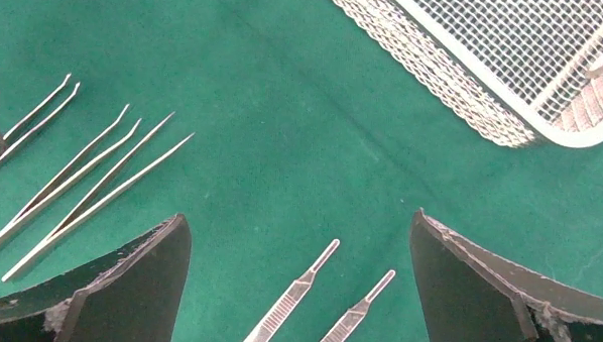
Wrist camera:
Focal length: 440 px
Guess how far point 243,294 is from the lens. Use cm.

25.0

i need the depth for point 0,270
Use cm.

24.3

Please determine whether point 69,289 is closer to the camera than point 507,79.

Yep

